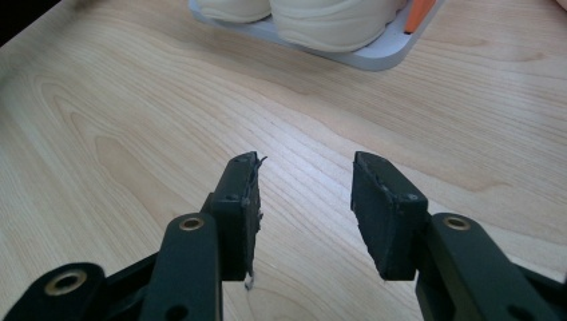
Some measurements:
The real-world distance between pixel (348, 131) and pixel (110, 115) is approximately 8.7 inches.
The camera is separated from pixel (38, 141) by 11.2 inches.
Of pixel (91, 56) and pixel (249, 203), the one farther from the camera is pixel (91, 56).
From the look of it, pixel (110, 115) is 10.7 inches from the camera.
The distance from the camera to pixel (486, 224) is 5.8 inches.
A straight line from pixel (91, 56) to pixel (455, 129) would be 14.9 inches long.
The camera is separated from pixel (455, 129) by 6.9 inches.
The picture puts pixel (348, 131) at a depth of 7.7 inches.
